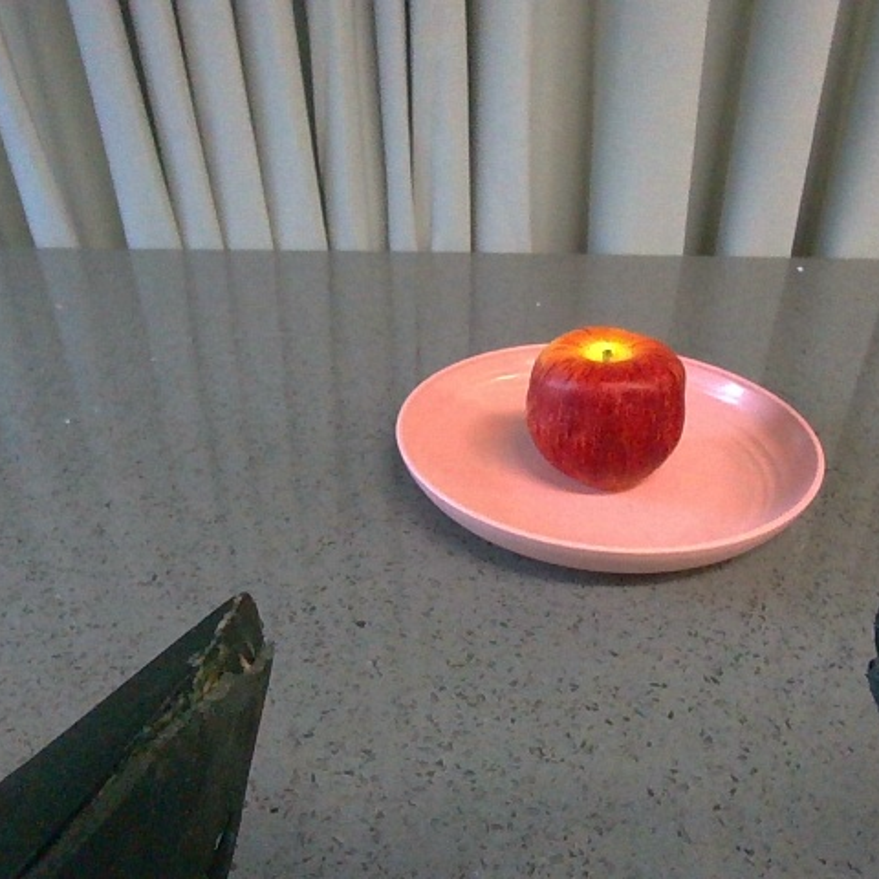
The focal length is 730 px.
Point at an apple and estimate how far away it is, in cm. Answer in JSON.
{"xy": [607, 385], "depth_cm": 30.3}
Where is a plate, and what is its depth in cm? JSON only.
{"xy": [744, 471], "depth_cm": 34.8}
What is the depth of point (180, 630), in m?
0.26
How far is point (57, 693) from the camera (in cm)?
23.3
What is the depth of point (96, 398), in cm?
42.2
